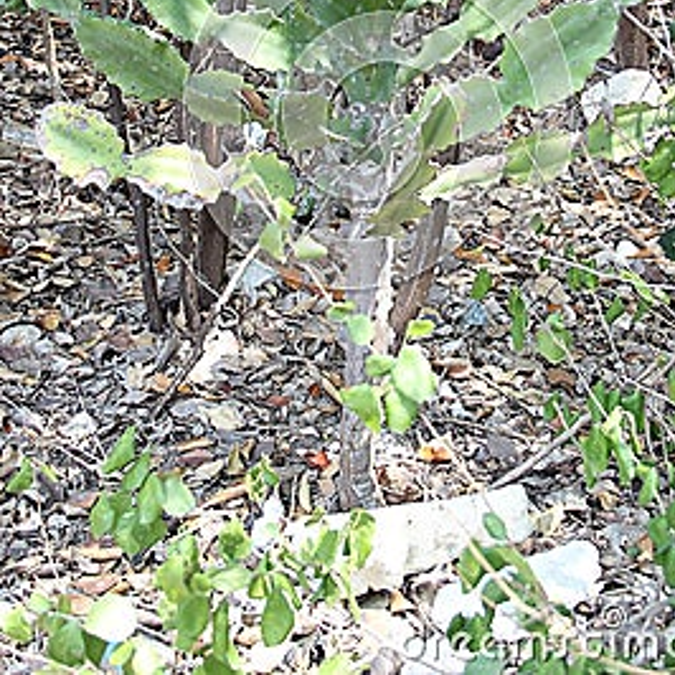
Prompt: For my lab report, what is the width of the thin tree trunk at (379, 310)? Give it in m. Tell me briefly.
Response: Close to 0.05 metres.

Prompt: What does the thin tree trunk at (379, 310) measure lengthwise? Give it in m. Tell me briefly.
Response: Roughly 0.38 metres.

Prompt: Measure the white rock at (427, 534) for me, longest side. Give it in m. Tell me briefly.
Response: About 0.27 metres, I think.

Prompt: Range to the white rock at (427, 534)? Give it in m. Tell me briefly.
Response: Roughly 2.63 metres from the viewpoint.

